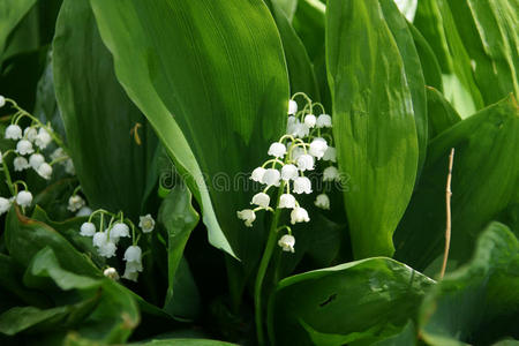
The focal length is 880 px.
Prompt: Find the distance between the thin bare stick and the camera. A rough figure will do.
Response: Roughly 429 mm

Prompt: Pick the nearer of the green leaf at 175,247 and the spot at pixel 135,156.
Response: The green leaf at 175,247

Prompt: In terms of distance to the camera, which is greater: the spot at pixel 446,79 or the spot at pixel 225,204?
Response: The spot at pixel 446,79

